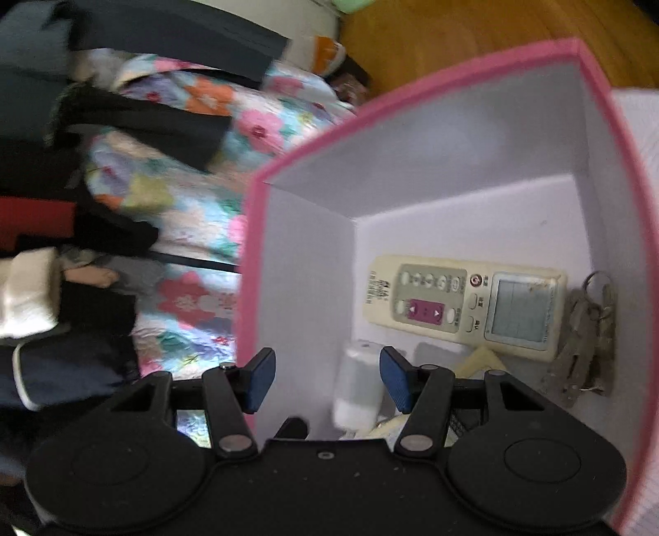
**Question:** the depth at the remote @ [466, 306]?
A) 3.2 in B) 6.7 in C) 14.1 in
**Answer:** B)

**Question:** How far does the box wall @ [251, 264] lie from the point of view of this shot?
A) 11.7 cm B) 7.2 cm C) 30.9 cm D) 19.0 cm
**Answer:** D)

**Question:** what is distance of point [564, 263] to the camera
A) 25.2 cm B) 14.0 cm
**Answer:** B)

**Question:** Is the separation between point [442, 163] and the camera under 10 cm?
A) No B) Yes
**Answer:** A)

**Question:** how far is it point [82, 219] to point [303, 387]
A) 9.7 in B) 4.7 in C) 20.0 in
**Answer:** C)

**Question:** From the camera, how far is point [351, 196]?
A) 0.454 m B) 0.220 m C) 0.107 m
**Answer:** B)

